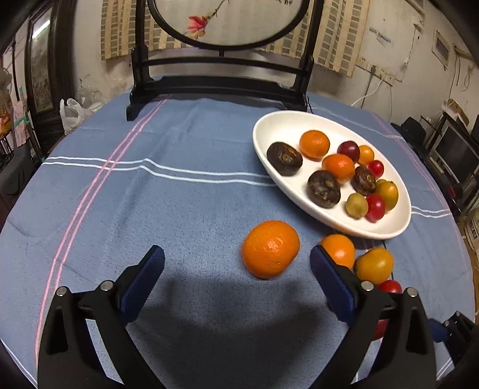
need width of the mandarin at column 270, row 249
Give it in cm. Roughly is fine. 4 centimetres, roughly.
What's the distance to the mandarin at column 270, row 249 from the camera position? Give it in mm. 115 millimetres or so.
